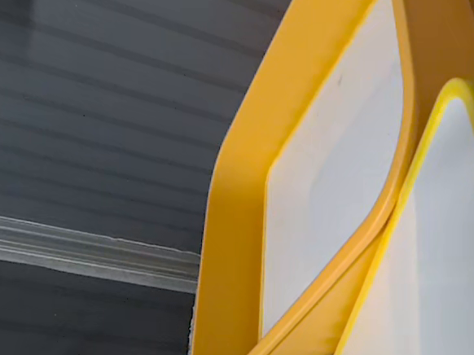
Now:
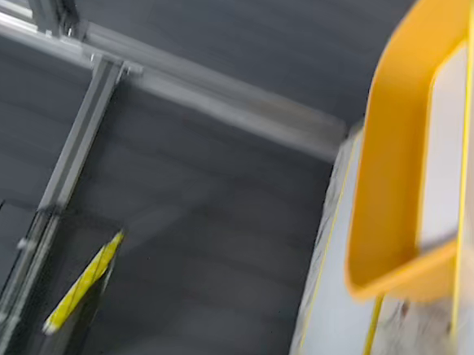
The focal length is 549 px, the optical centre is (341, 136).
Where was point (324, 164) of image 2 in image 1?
[186, 298]
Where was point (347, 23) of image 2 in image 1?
[179, 148]
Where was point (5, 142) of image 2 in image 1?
out of view
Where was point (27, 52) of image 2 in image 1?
out of view
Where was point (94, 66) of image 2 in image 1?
out of view
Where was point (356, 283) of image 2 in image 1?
out of view
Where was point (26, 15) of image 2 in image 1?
out of view
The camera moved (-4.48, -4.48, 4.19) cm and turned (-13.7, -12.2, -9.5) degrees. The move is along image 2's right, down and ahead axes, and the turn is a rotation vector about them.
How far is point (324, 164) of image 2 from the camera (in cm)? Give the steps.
In image 1: (186, 298)
Lens distortion: small, but non-square pixels can throw off triangulation
Depth by eye ≈ 91.5 cm
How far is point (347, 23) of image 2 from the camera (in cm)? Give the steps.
In image 1: (179, 148)
Lens distortion: small, but non-square pixels can throw off triangulation
Depth by eye ≈ 60.2 cm
